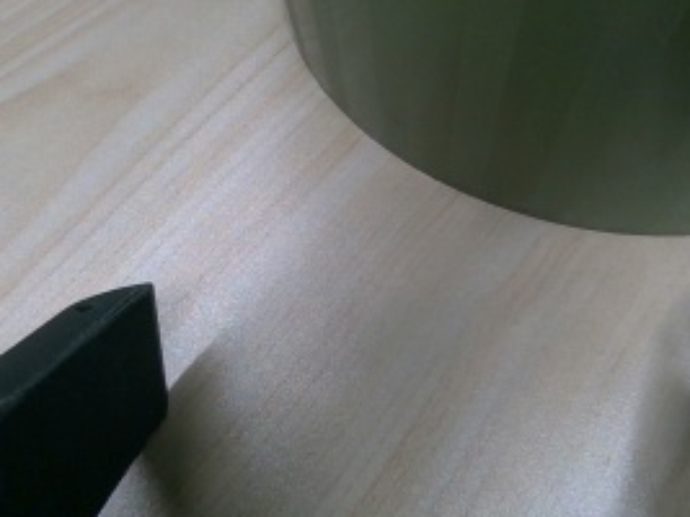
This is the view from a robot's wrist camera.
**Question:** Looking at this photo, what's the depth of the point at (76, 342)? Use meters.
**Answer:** Maybe 0.07 metres.

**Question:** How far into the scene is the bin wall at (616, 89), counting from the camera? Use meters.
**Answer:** Roughly 0.08 metres.

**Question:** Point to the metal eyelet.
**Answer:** I can't tell, because I don't see any metal eyelet.

